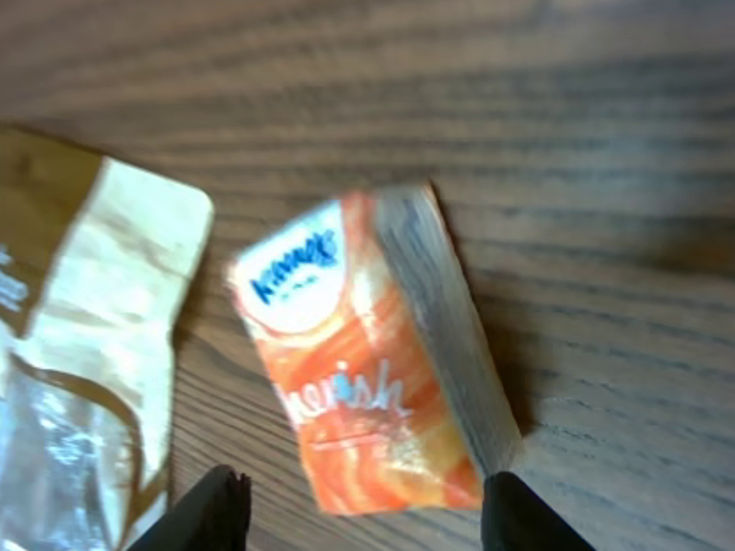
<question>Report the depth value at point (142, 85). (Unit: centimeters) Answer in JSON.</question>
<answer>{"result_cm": 18.4}</answer>
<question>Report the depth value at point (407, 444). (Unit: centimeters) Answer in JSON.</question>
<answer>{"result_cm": 12.7}</answer>
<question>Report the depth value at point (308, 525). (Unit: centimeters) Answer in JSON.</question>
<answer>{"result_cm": 19.2}</answer>
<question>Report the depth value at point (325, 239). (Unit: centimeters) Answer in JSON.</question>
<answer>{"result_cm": 12.8}</answer>
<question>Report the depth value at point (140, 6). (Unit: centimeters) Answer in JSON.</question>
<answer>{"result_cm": 17.7}</answer>
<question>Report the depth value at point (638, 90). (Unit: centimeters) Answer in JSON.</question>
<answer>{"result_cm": 11.6}</answer>
